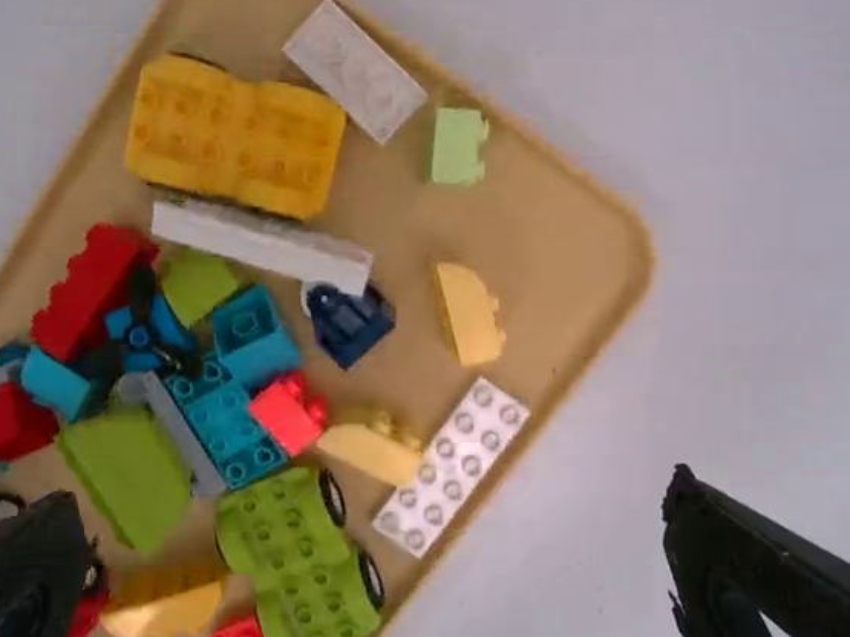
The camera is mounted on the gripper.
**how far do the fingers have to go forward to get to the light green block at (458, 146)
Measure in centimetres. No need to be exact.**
Estimated 20 cm.

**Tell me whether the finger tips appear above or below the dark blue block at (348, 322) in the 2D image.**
The finger tips appear below the dark blue block at (348, 322) in the 2D image.

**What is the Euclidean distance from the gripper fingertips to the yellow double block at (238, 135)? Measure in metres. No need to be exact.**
0.22 m away.

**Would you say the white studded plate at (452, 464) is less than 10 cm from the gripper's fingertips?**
No

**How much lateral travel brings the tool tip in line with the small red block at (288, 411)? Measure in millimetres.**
From here, 40 mm left.

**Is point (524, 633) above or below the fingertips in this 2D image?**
In the 2D image, point (524, 633) is below the fingertips.

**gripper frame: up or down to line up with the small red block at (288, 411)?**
Move the gripper down.

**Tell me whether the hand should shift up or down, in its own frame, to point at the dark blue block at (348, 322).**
Go down.

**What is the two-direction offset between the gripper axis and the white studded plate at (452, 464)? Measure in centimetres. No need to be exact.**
Move 4 cm right and 14 cm down.

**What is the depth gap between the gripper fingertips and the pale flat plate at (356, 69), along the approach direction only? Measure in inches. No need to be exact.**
It's 9 in.

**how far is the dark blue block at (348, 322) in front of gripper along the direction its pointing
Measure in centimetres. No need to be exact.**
17 cm more.

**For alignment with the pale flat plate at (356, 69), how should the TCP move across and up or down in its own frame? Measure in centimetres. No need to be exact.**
It's 1 cm left and 5 cm up.

